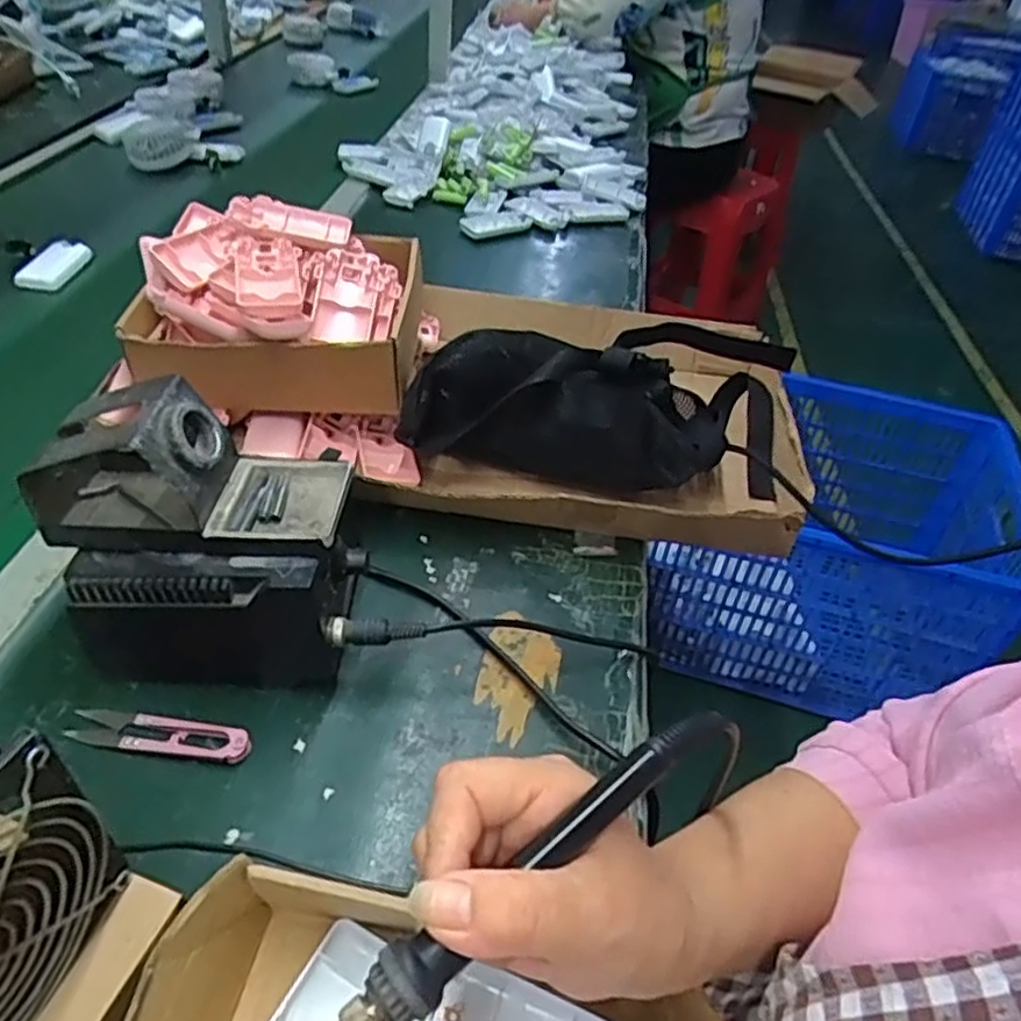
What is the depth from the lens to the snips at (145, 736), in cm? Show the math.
Opposite edges: (65, 730), (250, 753)
Real span parallel to the image plane ≈ 10.7 cm
Span in pixels = √((250 − 65)² + (753 − 730)²) = 186 px
Focal length ≈ 770 px
Distance = focal length × real span / span in pixels = 770 × 10.7 / 186 = 44.3 cm
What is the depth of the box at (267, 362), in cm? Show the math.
Opposite edges: (115, 324), (420, 320)
Real span parallel to the image plane ≈ 25.6 cm
Span in pixels = √((420 − 115)² + (324 − 320)²) = 305 px
Distance = focal length × real span / span in pixels = 770 × 25.6 / 305 = 64.6 cm
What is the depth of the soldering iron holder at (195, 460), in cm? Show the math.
Opposite edges: (17, 479), (352, 474)
Real span parallel to the image plane ≈ 19.0 cm
Span in pixels = √((352 − 17)² + (479 − 474)²) = 335 px
Distance = focal length × real span / span in pixels = 770 × 19.0 / 335 = 43.7 cm
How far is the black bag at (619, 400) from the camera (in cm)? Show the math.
Opposite edges: (402, 405), (773, 410)
Real span parallel to the image plane ≈ 32.1 cm
Span in pixels = √((773 − 402)² + (410 − 405)²) = 371 px
Distance = focal length × real span / span in pixels = 770 × 32.1 / 371 = 66.6 cm
